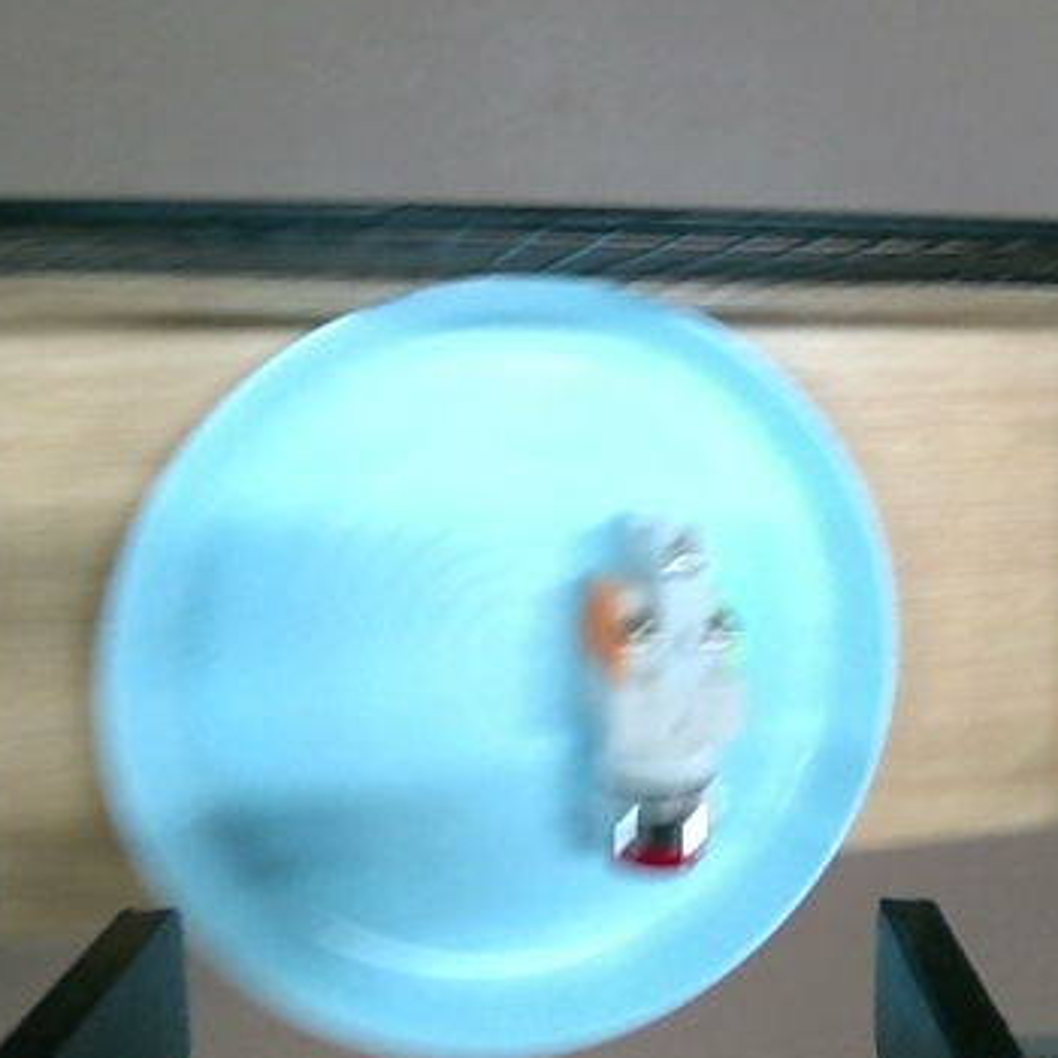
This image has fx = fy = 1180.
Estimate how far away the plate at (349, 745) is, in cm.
29.7
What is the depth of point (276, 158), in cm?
41.3
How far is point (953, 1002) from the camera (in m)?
0.121
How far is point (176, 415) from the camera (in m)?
0.318
